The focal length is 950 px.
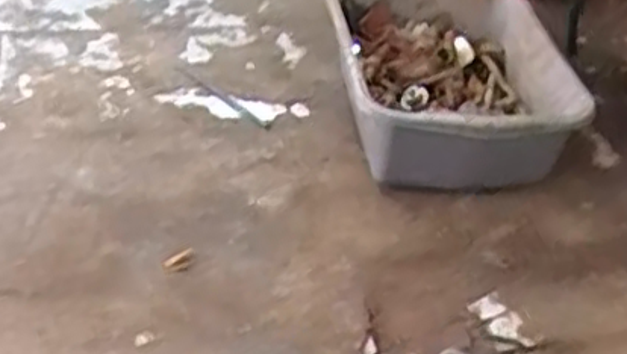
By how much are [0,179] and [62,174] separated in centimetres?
6.4

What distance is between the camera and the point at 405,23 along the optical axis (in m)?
1.122

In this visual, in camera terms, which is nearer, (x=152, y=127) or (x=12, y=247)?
(x=12, y=247)

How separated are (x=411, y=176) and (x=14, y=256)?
408 mm

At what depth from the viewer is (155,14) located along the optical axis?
1226 millimetres

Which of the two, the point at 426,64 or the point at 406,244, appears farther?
the point at 426,64

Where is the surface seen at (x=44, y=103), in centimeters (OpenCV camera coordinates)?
(-31.2, -8.5, 109.0)

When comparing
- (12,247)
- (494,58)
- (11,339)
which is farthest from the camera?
(494,58)

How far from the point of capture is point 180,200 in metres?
0.985

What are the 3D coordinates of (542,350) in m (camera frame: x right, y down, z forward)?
(0.211, 0.160, 0.881)

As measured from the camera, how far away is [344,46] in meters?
1.083

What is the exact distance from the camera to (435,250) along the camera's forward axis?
0.960 meters

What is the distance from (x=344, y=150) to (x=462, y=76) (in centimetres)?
15.6

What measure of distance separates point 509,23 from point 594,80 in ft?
0.534

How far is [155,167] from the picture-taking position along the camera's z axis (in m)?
1.020

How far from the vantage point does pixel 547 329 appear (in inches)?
35.25

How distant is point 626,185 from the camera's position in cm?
105.2

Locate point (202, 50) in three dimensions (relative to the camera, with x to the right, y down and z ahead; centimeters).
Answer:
(-14.0, -15.9, 118.9)

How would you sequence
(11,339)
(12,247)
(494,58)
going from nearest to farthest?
(11,339)
(12,247)
(494,58)

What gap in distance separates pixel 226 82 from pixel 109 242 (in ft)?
1.002

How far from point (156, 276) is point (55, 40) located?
41.9 cm

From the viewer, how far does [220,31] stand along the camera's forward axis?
1.223 metres

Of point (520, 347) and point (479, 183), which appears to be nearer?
point (520, 347)
